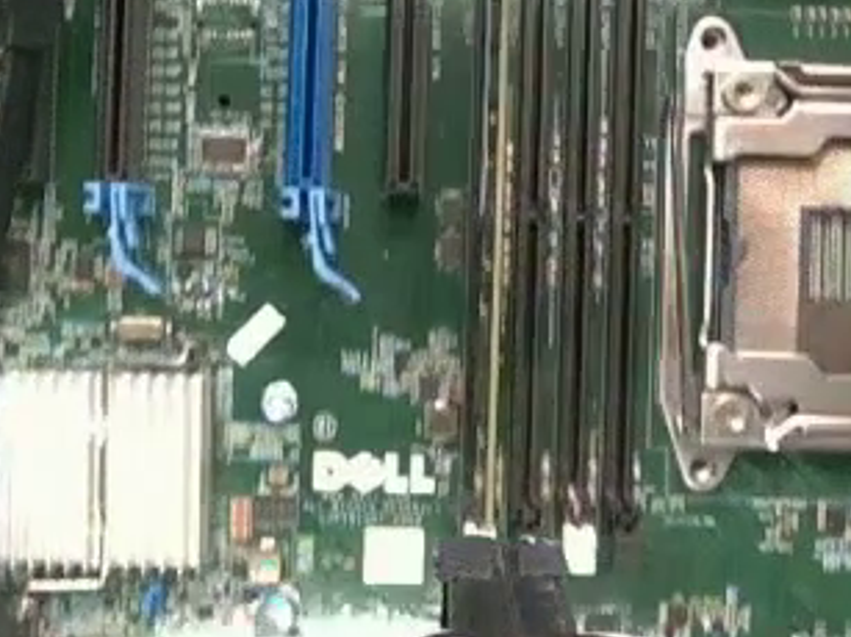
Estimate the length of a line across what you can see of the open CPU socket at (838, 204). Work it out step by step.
True size ≈ 8.4 cm
Edges: (833, 453), (841, 65)
Apparent size = √((841 − 833)² + (453 − 65)²) = 388 px
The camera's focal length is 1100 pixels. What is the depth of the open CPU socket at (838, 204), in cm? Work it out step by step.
Depth = focal length × true size / apparent size = 1100 × 8.4 / 388 = 23.8 cm
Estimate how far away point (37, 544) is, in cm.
23.0
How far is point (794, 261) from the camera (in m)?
0.24
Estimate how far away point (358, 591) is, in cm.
23.8
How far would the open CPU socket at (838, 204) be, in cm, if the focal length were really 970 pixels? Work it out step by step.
Depth = focal length × true size / apparent size = 970 × 8.4 / 388 = 21.0 cm
